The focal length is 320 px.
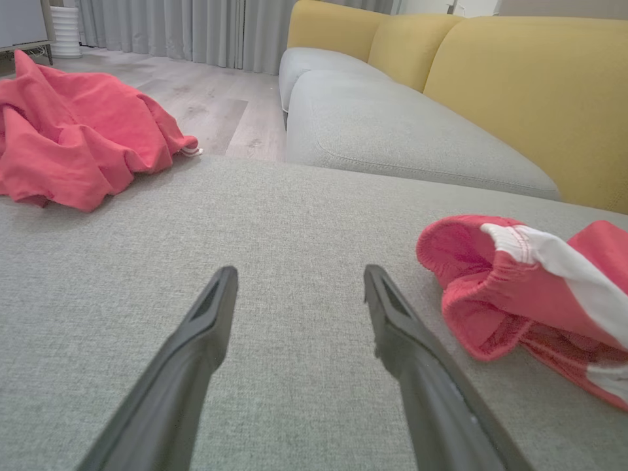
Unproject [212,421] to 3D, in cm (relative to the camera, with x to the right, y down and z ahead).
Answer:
(-4.6, 8.5, 13.9)

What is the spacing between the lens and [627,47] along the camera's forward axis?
0.667 metres

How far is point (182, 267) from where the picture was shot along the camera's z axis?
0.687 ft

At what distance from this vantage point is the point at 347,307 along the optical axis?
8.08 inches

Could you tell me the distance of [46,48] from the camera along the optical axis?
225.6 centimetres

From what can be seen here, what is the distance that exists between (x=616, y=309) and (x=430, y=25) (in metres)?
1.831

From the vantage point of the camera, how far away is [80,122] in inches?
12.15

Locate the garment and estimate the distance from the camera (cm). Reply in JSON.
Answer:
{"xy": [566, 307], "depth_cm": 15.8}

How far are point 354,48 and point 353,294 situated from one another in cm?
280.7

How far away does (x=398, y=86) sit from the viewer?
52.25 inches

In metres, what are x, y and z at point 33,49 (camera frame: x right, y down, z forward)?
(-2.119, -1.415, 2.279)

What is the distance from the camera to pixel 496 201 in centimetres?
41.0

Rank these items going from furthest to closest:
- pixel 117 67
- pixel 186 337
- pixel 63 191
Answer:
pixel 117 67 → pixel 63 191 → pixel 186 337

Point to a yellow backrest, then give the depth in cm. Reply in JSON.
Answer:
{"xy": [566, 99], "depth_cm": 77.9}

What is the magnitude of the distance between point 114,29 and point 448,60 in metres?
3.363

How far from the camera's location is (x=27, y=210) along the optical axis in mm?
237

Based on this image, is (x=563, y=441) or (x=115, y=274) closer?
(x=563, y=441)

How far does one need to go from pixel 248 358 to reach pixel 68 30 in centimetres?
344.0

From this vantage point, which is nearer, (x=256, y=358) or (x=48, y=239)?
(x=256, y=358)
